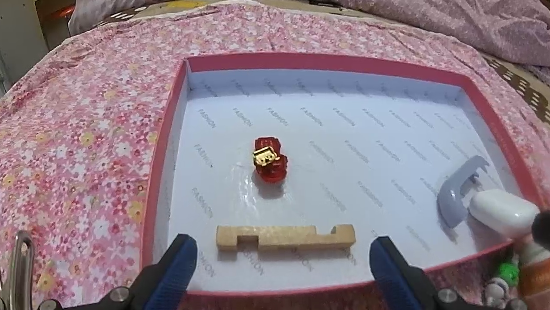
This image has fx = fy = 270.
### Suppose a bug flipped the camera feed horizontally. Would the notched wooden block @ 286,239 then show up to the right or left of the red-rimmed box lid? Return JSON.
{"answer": "left"}

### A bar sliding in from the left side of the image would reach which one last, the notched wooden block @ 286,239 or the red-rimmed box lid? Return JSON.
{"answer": "the notched wooden block"}

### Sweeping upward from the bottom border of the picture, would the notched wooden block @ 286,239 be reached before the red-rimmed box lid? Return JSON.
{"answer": "yes"}

